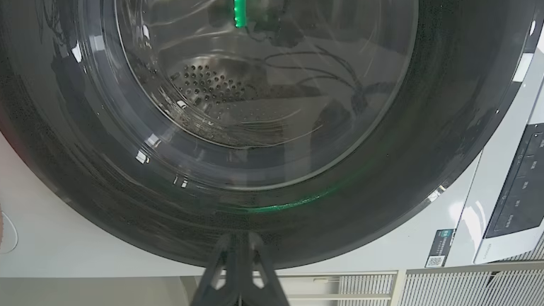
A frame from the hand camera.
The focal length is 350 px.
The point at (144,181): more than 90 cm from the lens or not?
No

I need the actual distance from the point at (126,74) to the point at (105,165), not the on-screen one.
9.6 cm

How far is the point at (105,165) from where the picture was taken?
34.0 cm

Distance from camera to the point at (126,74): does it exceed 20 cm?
Yes

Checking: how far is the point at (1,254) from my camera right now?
43.7 cm

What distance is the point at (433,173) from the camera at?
34.4 cm

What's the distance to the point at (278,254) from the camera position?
38.5 cm

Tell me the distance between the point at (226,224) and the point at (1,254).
34.0 cm

